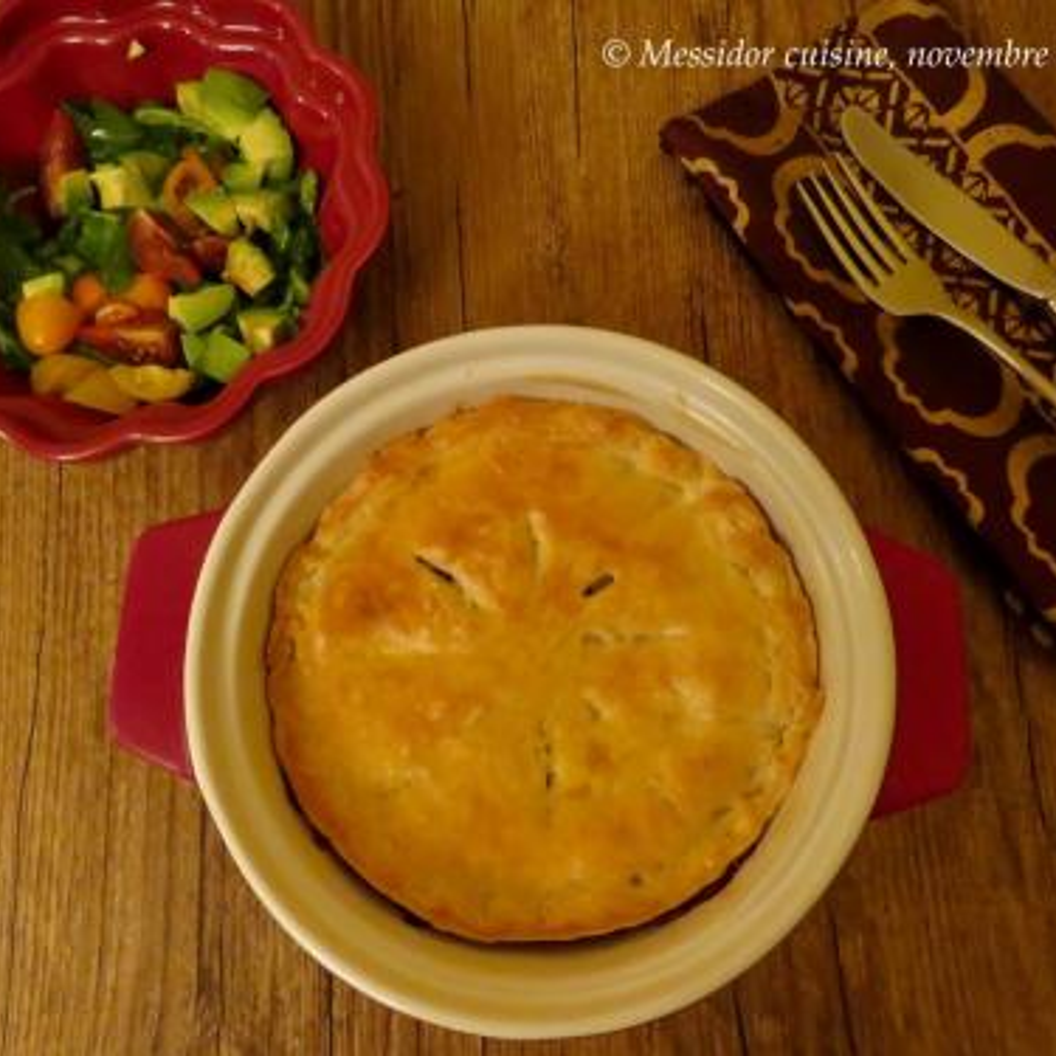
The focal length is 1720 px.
Using depth, how far is the green salad located at x=147, y=246 from the golden pastry crust located at x=539, y=674? No need to be exact.
Answer: roughly 21 centimeters
Estimate the camera's range to the spot at pixel x=778, y=637. No need to be exact.
Answer: roughly 52 centimeters
depth check: the fork tine located at x=834, y=237 vs the white ceramic ramekin, which is farther
Answer: the fork tine
Say the depth of the golden pastry crust. No need to be exact.
Answer: roughly 51 centimeters
What's the depth of the green salad in this frame? No need to be exact.
Answer: roughly 59 centimeters
